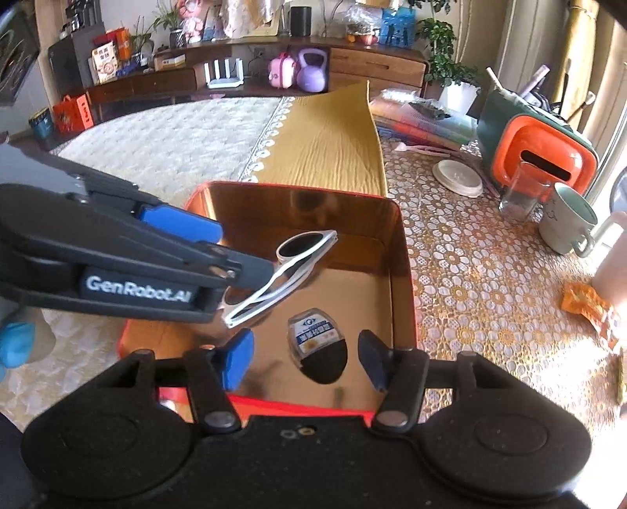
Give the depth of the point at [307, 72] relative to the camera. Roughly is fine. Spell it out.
one hundred thirty-five centimetres
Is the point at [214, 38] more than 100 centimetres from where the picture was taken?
yes
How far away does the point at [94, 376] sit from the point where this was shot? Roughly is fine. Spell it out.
nineteen centimetres
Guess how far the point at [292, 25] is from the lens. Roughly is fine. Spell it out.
one hundred thirty-one centimetres
